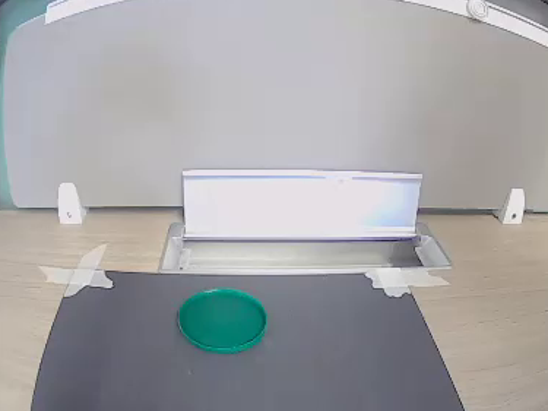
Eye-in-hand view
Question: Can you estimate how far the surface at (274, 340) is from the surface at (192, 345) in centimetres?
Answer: 7.7

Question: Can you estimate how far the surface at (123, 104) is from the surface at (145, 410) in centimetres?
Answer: 37.0

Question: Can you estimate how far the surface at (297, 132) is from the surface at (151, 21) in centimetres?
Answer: 24.7

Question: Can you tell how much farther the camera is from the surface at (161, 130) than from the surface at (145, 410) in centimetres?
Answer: 22.5

